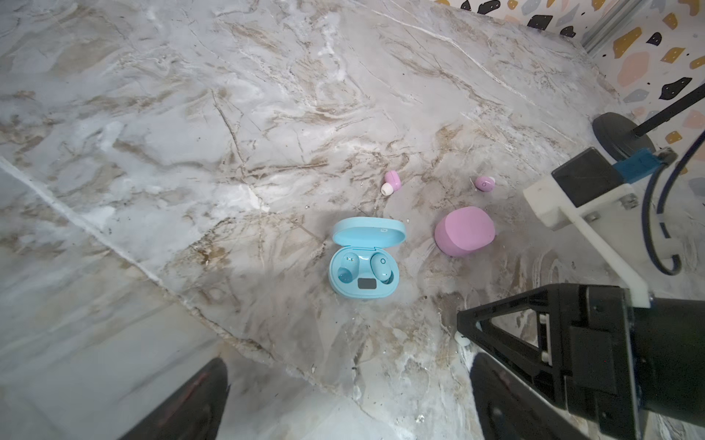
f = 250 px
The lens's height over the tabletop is twenty centimetres.
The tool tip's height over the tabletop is ten centimetres.
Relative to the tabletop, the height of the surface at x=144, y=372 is zero centimetres.
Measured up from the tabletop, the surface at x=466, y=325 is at two centimetres.
